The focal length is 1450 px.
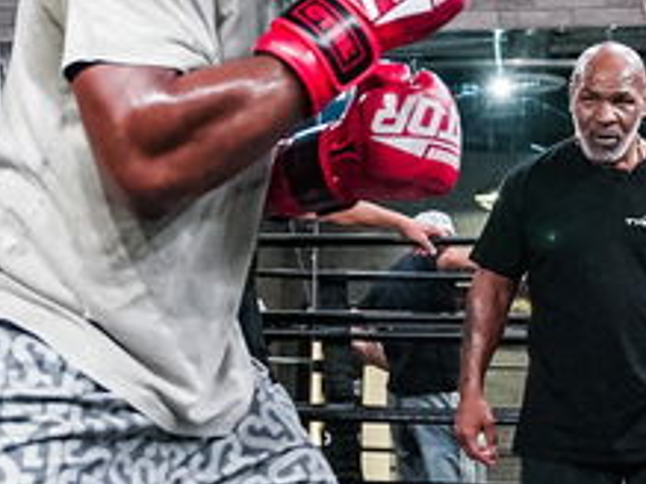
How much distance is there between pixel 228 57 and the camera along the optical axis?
1888 millimetres

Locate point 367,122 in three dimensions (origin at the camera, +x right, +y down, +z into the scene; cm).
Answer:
(7, -18, 215)

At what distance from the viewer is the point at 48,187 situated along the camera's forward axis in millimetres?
1809

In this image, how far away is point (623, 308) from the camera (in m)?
3.55

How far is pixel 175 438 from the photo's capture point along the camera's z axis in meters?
1.89

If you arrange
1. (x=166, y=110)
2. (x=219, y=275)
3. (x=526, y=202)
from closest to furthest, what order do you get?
(x=166, y=110) → (x=219, y=275) → (x=526, y=202)

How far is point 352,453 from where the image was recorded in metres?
5.74

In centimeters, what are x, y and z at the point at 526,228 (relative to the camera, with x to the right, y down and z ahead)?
(53, -3, 377)

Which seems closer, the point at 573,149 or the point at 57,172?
the point at 57,172

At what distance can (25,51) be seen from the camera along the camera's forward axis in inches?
72.8

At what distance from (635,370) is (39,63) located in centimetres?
206

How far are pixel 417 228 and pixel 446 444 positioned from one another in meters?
1.47

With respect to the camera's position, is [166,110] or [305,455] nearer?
[166,110]

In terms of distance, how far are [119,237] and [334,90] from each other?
34 centimetres

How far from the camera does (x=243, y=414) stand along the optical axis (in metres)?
1.98

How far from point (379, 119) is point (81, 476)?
27.0 inches

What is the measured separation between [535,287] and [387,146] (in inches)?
65.2

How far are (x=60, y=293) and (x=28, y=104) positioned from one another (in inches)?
9.3

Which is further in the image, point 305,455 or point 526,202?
point 526,202

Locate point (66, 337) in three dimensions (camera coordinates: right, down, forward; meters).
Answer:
(-0.30, 0.11, 1.79)

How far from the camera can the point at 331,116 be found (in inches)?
94.7

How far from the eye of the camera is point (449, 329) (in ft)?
16.6

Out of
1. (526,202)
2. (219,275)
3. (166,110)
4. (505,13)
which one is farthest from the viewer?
(505,13)
